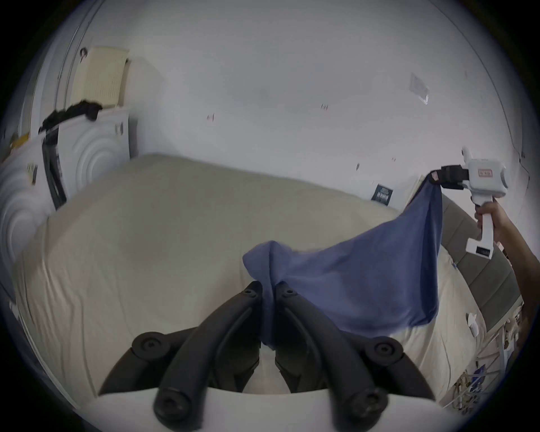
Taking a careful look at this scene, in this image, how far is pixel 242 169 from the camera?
0.97 m

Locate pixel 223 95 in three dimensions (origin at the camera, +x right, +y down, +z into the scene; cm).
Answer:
(-27.1, -70.1, 72.1)

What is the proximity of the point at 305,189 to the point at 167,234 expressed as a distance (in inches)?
26.17

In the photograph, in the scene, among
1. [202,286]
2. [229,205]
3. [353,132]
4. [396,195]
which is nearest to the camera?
[202,286]

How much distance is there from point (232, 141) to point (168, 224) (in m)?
0.69

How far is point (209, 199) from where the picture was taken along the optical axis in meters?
0.53

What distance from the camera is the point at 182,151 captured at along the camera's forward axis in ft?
2.96

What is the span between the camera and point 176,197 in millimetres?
492

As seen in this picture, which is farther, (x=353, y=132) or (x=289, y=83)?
(x=353, y=132)

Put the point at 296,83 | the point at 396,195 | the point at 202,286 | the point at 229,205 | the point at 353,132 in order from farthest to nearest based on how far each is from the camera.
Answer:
the point at 396,195
the point at 353,132
the point at 296,83
the point at 229,205
the point at 202,286

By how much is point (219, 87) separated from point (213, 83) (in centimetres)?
5.5

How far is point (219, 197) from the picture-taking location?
0.55 m

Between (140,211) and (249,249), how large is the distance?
360 millimetres

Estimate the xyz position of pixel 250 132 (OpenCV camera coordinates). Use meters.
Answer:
(-0.119, -0.492, 0.847)

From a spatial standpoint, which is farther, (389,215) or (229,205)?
(389,215)

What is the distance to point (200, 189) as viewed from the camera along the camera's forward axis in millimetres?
574

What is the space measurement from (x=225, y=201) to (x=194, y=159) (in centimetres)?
61.4

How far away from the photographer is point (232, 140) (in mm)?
874

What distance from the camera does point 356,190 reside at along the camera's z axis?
39.98 inches

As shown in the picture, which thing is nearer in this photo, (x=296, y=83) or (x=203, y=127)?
(x=296, y=83)

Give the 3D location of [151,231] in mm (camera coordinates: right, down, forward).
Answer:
(-312, 40, 343)

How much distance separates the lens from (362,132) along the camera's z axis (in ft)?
2.63
